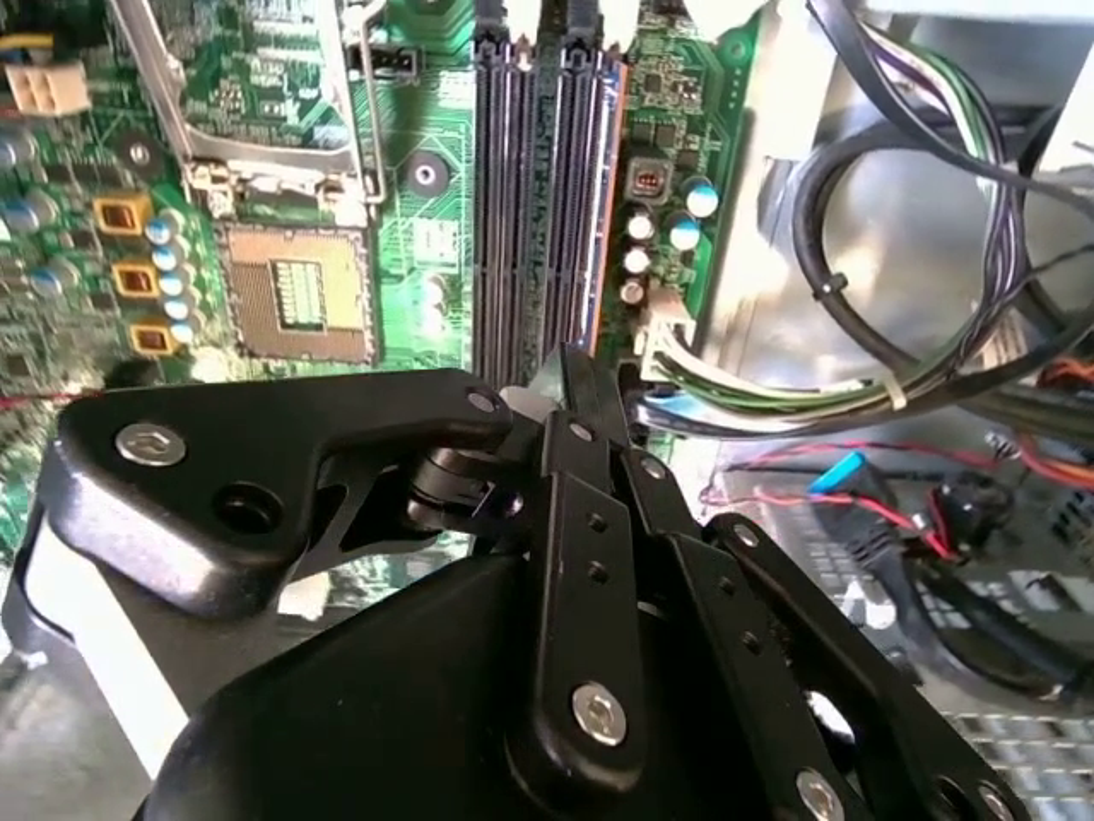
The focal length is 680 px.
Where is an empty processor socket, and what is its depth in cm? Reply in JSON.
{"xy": [294, 291], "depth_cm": 19.7}
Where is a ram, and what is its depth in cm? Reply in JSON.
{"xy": [568, 206], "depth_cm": 17.8}
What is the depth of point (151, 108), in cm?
17.1
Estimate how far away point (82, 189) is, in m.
0.183
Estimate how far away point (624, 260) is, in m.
0.180
